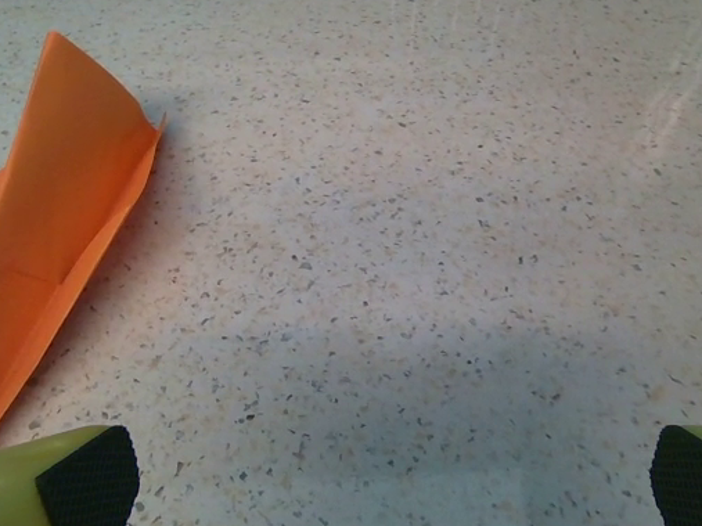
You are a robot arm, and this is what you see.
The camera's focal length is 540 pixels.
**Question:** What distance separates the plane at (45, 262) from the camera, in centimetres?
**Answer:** 21.8 centimetres

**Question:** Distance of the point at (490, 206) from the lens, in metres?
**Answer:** 0.256 metres

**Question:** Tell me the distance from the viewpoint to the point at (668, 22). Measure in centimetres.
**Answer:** 36.4 centimetres

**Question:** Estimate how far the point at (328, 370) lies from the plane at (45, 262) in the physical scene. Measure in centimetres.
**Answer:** 11.9 centimetres

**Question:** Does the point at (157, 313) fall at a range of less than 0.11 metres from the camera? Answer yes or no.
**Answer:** no

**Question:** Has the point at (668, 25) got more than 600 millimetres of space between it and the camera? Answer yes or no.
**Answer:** no

